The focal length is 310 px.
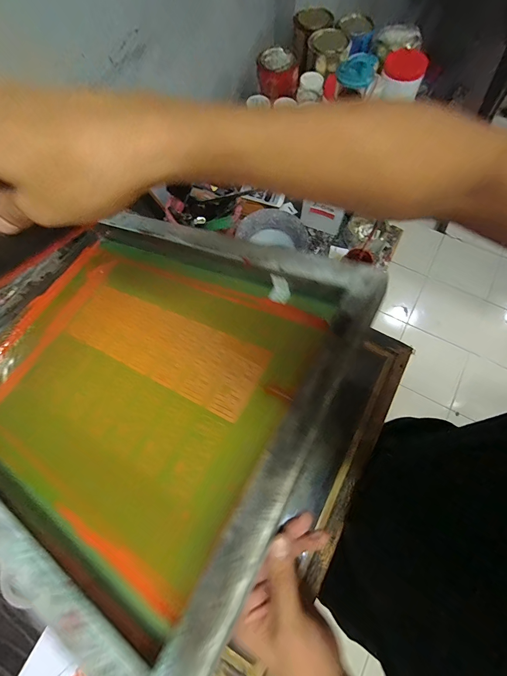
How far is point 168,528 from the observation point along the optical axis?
0.286m

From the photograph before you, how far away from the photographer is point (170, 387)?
364 mm

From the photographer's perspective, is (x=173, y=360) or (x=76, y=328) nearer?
(x=173, y=360)

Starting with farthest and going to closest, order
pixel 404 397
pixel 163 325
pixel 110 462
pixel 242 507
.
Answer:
pixel 404 397, pixel 163 325, pixel 110 462, pixel 242 507

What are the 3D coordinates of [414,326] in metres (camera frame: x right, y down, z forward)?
(0.777, -0.054, 1.496)

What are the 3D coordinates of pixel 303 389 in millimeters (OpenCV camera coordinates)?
(45, 47, 282)

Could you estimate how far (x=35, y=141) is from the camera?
149 millimetres

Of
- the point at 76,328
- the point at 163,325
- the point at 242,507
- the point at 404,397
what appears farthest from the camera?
the point at 404,397

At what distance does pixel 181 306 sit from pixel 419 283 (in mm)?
1510

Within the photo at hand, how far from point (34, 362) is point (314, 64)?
0.985 metres

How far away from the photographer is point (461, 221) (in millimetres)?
247

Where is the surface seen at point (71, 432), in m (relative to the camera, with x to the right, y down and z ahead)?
(-0.220, 0.114, 0.375)

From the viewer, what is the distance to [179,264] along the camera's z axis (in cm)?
45.4

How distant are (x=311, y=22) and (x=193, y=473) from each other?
3.688 feet

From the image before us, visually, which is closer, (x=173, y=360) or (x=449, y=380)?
(x=173, y=360)

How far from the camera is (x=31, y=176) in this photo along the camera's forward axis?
0.157 metres

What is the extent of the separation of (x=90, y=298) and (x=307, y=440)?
39.9 centimetres

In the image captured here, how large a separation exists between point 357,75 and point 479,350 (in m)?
1.313

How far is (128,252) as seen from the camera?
0.504 m

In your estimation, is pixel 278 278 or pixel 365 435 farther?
pixel 365 435

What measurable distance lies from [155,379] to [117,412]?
5.9 cm

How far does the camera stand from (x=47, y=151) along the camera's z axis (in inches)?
5.93

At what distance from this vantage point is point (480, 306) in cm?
146.9
